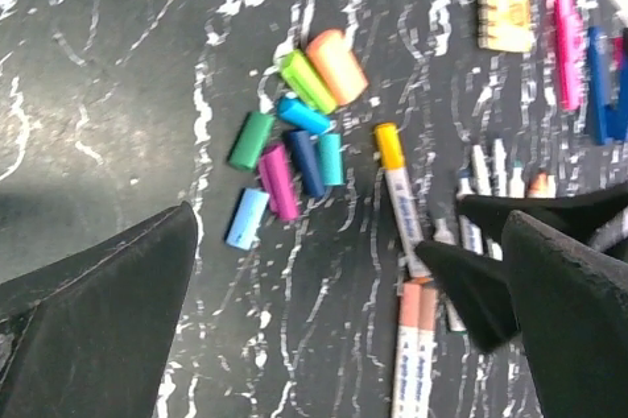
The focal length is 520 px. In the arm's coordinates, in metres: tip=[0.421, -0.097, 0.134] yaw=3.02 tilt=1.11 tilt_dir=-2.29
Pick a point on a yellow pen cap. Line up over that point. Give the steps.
Yellow pen cap: at (385, 135)
Where the gripper would land: (144, 190)
Offset right in the image ≈ 0.160 m
Offset up in the image ≈ 0.025 m
Image right, in the arm's axes = (cos(yaw), sin(yaw)) = (cos(3.02), sin(3.02)) = (-0.993, 0.121)
Image up, in the arm's axes = (-sin(yaw), cos(yaw)) = (-0.121, -0.993)
Move = offset right · image right + offset up · image up = 0.160 · (-0.993, 0.121) + 0.025 · (-0.121, -0.993) = (-0.162, -0.005) m
Goal = tip + move = (0.421, -0.097) + (-0.162, -0.005) = (0.259, -0.102) m
Distance to move = √((-0.162)² + (-0.005)²) = 0.162 m
Lined up before moving (within 0.02 m)? 0.162 ≥ 0.02, so no
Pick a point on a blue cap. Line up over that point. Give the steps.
Blue cap: at (292, 111)
Where the gripper would land: (144, 190)
Offset right in the image ≈ 0.079 m
Offset up in the image ≈ 0.038 m
Image right, in the arm's axes = (cos(yaw), sin(yaw)) = (cos(3.02), sin(3.02)) = (-0.993, 0.121)
Image up, in the arm's axes = (-sin(yaw), cos(yaw)) = (-0.121, -0.993)
Move = offset right · image right + offset up · image up = 0.079 · (-0.993, 0.121) + 0.038 · (-0.121, -0.993) = (-0.083, -0.028) m
Goal = tip + move = (0.421, -0.097) + (-0.083, -0.028) = (0.338, -0.125) m
Distance to move = √((-0.083)² + (-0.028)²) = 0.088 m
Lined up before moving (within 0.02 m)? 0.088 ≥ 0.02, so no
